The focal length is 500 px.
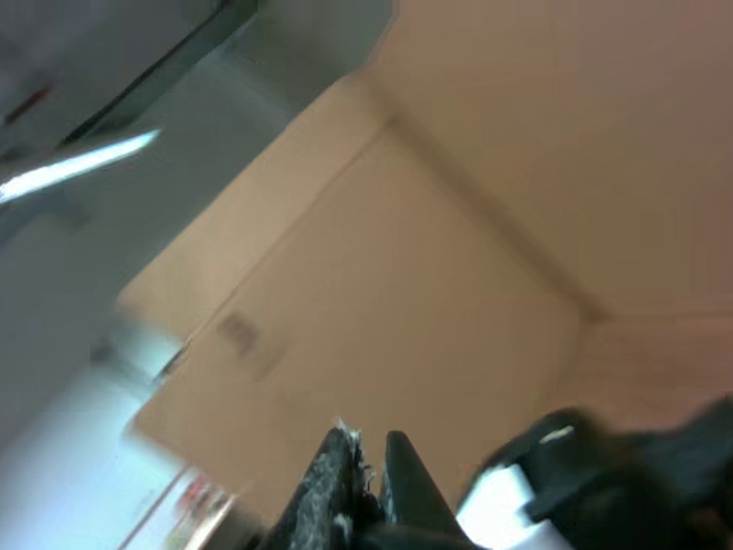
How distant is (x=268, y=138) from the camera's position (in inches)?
144.81

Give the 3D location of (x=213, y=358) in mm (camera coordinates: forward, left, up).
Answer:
(894, 274, -149)

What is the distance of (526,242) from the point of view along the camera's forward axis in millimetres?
1071

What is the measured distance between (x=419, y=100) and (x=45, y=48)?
2.952 meters

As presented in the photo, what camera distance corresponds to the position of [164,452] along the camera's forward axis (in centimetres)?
85.1

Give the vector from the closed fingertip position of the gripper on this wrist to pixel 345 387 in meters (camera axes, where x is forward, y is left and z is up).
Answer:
(0.862, 0.041, -0.181)

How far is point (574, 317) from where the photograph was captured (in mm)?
1121

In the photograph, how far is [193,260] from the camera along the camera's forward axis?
0.907 metres

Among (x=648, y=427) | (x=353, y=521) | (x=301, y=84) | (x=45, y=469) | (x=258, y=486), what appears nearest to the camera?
(x=353, y=521)

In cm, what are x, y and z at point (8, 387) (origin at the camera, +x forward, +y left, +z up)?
(315.9, 225.6, -70.7)

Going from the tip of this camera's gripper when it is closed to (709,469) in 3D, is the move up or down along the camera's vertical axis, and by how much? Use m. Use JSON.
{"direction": "down", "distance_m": 0.075}

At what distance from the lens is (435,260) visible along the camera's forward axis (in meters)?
1.042

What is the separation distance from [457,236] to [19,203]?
3290 mm

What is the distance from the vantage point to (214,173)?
3570 mm

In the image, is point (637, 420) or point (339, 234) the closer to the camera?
point (637, 420)

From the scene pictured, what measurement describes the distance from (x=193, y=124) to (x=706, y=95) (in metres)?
3.499

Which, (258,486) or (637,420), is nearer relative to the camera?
(637,420)

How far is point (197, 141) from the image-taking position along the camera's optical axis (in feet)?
11.646

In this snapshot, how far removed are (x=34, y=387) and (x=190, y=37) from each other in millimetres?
2447

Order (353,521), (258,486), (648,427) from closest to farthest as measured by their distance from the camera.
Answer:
(353,521), (648,427), (258,486)

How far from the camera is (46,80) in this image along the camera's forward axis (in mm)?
3003

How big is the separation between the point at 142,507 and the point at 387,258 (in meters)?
3.179

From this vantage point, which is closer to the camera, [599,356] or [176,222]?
[599,356]

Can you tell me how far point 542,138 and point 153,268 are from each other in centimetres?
70.2

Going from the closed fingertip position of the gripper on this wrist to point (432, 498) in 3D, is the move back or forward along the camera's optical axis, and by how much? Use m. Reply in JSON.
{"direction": "back", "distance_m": 0.027}

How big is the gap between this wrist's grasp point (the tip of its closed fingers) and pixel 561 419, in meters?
0.257

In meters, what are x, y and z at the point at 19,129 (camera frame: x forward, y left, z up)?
(2.970, 2.064, 0.868)
